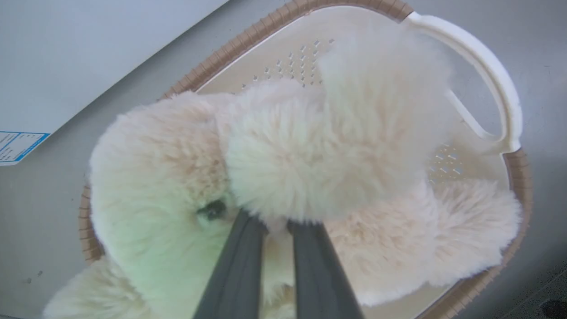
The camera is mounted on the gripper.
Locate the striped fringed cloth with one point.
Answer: striped fringed cloth not found
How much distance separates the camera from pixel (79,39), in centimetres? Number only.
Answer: 20.7
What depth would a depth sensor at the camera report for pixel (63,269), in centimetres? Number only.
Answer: 34.9
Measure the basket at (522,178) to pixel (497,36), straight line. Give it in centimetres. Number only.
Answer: 29.0
